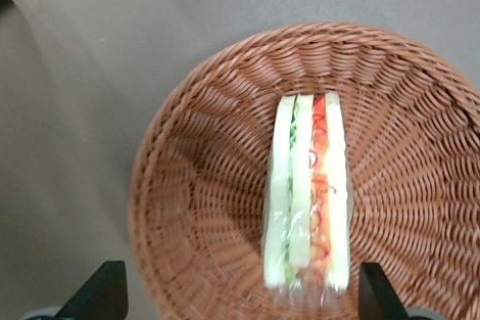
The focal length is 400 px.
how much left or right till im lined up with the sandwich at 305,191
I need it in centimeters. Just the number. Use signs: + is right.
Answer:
3.2
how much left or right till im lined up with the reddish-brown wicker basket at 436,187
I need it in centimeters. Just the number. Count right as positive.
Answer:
14.9
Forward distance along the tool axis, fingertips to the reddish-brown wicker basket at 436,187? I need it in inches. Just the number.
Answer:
6.6
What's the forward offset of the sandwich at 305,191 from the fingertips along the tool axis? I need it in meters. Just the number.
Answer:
0.093
